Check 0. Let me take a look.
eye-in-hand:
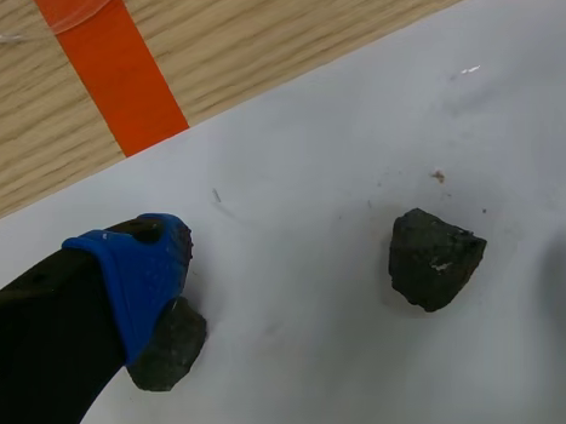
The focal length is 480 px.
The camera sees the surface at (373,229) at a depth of 13.1 centimeters.
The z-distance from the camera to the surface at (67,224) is 14.1 centimeters.
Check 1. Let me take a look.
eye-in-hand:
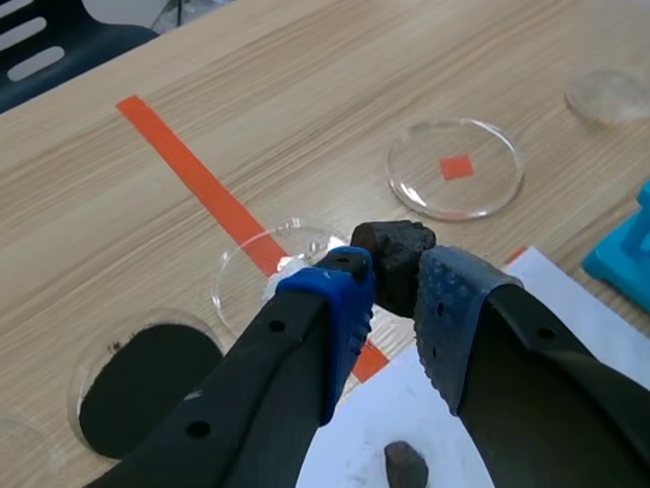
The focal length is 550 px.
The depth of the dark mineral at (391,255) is 16.9 centimeters.
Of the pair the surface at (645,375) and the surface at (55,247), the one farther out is the surface at (55,247).
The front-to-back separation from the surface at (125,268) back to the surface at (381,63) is 10.4 centimeters.
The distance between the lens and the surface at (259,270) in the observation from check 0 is 13.9 centimeters.
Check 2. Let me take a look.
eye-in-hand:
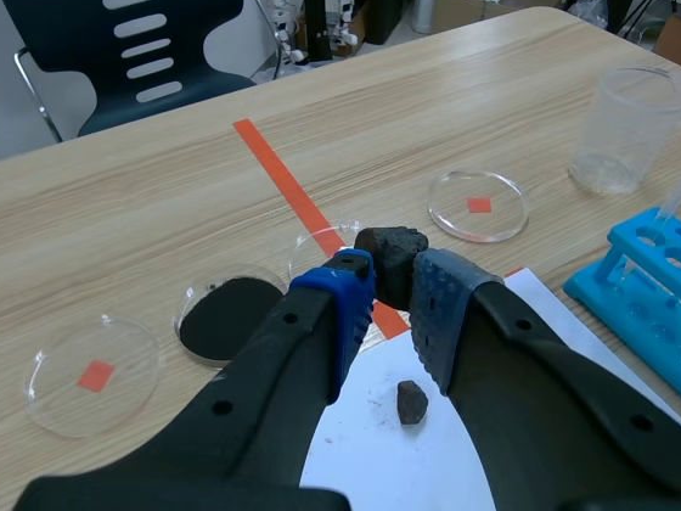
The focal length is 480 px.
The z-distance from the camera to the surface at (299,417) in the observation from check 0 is 15.3 centimeters.
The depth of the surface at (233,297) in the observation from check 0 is 14.2 centimeters.
